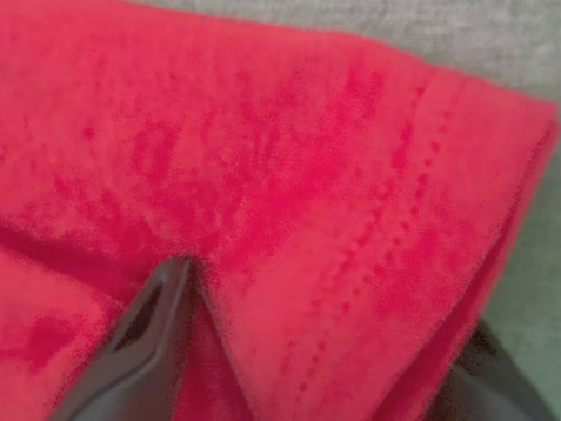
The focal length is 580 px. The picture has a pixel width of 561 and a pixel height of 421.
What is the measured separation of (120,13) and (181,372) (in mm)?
61

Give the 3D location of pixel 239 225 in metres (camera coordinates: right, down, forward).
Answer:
(-0.007, 0.002, 0.096)

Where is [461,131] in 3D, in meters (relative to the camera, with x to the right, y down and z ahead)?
(0.025, -0.011, 0.080)

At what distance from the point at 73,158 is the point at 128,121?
13 mm

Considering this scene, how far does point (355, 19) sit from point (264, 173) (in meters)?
0.028

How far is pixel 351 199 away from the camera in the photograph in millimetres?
86

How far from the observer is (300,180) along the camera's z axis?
0.298ft

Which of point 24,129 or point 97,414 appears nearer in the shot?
point 97,414

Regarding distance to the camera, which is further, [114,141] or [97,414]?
[114,141]

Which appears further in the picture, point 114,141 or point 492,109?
point 114,141

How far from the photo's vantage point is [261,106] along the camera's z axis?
3.61 inches

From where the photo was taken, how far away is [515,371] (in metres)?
0.077

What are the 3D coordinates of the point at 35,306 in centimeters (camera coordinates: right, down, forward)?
(-4.5, 1.8, 10.6)

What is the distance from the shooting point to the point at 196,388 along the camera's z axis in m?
0.100

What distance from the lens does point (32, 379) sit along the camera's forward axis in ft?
0.342

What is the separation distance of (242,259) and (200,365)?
0.069 ft

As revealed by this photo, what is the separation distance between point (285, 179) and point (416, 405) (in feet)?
0.131

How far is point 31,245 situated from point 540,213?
0.089m

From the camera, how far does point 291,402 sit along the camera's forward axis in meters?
0.088

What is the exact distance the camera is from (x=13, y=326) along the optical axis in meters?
0.107

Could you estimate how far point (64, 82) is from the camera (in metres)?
0.103
